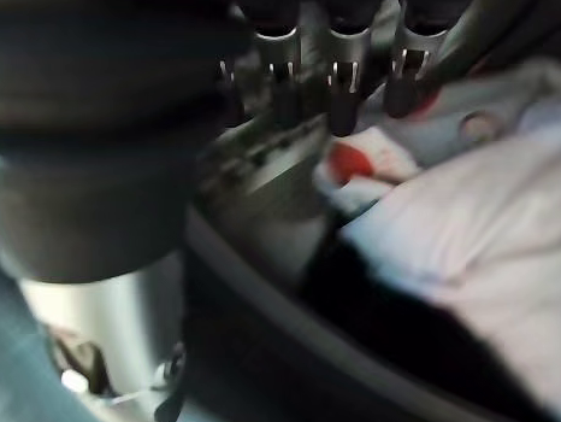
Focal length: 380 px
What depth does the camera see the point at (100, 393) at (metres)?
0.080 metres.
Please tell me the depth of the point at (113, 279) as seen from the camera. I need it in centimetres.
6.7 centimetres.
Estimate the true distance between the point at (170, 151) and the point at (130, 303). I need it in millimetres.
31 millimetres.
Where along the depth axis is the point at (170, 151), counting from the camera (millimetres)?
57 millimetres.
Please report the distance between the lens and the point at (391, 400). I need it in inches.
5.4 inches.
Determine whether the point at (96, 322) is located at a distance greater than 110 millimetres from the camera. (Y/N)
N.
